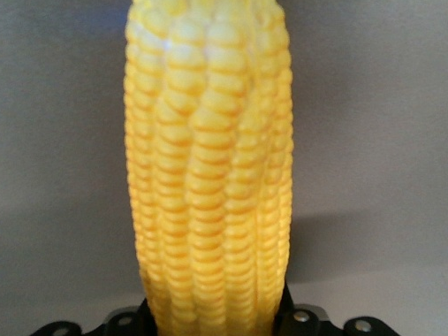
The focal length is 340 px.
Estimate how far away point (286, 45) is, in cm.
8.2
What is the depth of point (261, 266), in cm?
10.2
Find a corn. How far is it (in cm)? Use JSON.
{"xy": [208, 76], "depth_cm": 7.4}
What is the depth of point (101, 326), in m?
0.119
